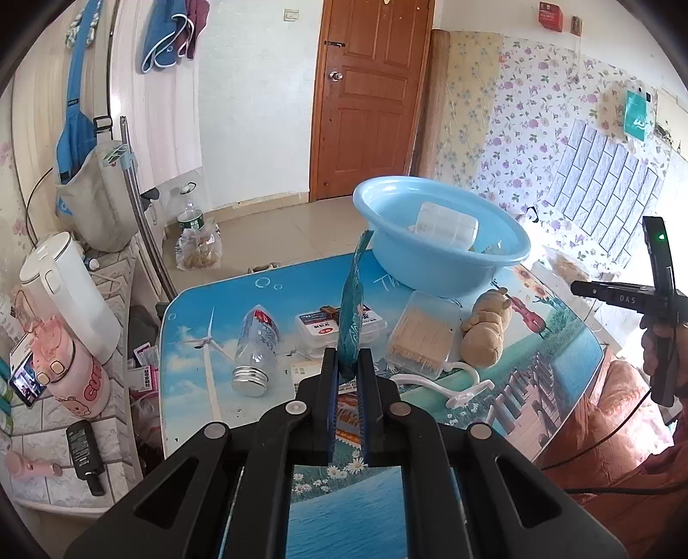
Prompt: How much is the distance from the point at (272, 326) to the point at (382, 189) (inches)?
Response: 10.7 inches

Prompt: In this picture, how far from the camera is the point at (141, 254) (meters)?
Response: 0.688 meters

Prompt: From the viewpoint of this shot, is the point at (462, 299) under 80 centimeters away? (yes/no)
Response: Yes

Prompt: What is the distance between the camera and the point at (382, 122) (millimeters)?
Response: 1608 millimeters

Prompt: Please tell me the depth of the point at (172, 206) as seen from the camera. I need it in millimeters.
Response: 1233 millimeters

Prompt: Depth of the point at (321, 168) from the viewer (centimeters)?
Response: 164.4 centimeters

